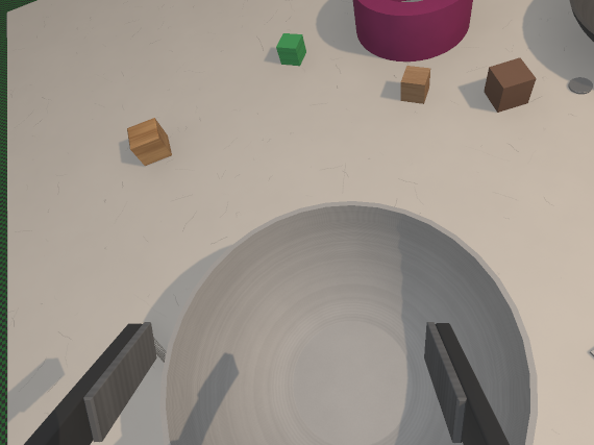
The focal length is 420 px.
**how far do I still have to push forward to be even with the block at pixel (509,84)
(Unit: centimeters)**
23.8 centimeters

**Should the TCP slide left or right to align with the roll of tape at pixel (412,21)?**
Right

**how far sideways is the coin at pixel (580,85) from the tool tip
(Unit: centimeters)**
Right by 22.0 centimeters

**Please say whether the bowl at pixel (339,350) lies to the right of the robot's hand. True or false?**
True

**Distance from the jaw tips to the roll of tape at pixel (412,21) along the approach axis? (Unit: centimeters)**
28.7 centimeters

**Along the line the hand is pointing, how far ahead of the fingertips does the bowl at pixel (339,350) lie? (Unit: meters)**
0.122 meters

